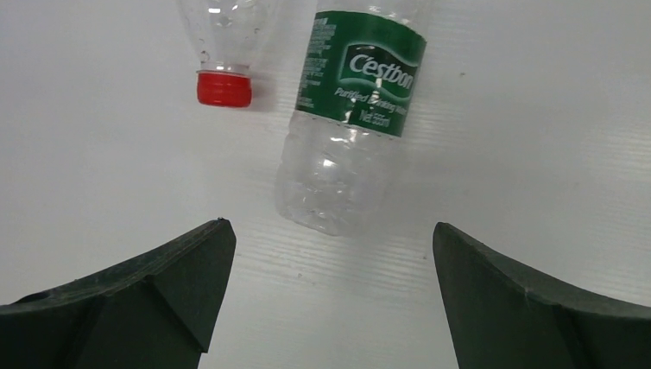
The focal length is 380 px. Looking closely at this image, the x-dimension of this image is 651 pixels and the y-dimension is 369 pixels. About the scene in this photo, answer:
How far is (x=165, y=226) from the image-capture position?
0.290 m

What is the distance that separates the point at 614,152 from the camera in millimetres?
231

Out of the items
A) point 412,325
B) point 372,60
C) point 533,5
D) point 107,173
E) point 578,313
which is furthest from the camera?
point 107,173

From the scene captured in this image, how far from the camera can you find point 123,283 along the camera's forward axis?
8.4 centimetres

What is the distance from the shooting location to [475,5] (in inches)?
9.14

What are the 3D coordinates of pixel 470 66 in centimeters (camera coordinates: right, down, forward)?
(9.4, -7.7, 23.8)

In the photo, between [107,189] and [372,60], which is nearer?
[372,60]

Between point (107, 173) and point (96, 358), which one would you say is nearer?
point (96, 358)

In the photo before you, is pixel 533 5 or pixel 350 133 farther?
pixel 533 5

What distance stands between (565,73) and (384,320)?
0.207 m

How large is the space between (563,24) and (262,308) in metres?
0.283

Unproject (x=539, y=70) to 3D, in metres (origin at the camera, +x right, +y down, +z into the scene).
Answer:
(0.136, -0.073, 0.232)

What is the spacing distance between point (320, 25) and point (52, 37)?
211 millimetres

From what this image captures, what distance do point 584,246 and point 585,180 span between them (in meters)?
0.046

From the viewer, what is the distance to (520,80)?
0.234 metres

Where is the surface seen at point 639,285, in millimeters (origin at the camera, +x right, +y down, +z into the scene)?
(213, 69, 241)

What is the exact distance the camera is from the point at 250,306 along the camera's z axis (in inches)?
11.35

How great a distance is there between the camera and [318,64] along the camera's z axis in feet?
0.674

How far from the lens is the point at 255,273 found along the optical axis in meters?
0.283

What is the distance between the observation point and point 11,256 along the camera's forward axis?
31.5cm

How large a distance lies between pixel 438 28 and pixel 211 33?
0.458 feet

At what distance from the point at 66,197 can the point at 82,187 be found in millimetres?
16

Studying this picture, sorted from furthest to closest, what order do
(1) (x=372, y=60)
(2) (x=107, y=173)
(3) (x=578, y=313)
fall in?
(2) (x=107, y=173) > (1) (x=372, y=60) > (3) (x=578, y=313)
